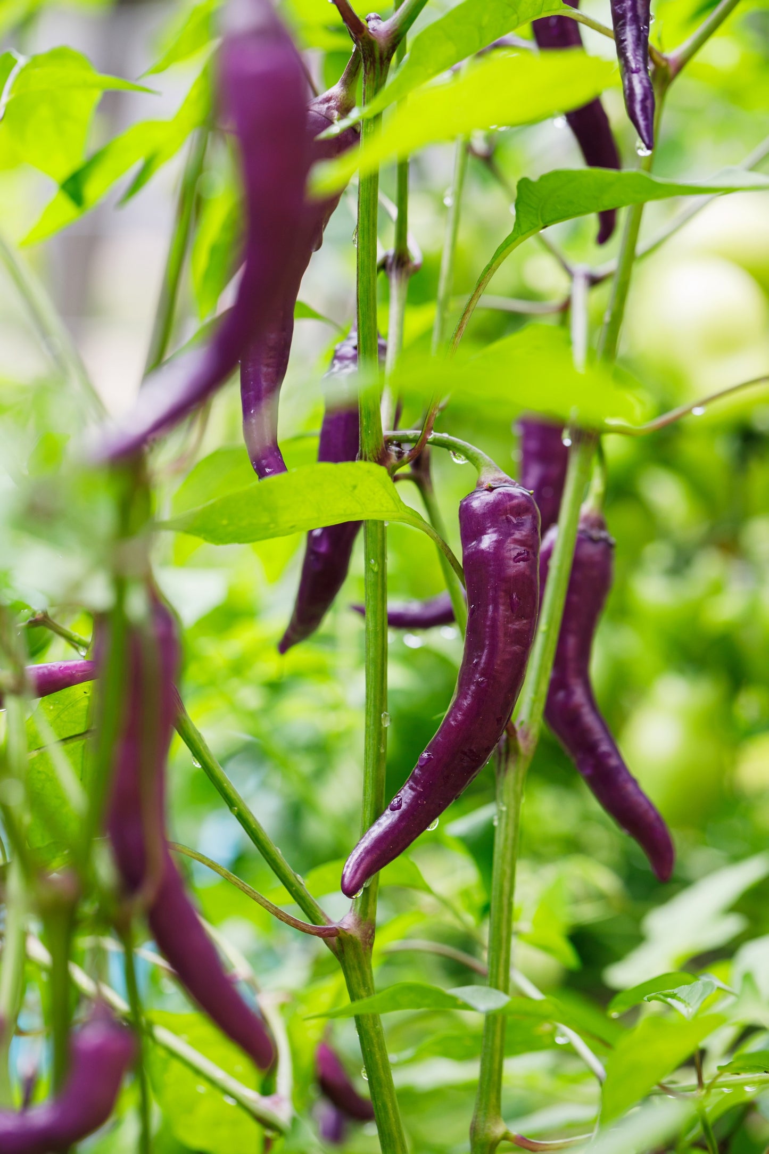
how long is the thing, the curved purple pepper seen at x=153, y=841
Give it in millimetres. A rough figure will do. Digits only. 88
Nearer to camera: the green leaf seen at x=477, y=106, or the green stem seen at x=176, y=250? green leaf
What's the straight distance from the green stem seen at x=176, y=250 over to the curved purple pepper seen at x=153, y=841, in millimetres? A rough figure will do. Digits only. 142
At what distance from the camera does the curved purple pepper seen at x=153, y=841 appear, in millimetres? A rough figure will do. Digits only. 315
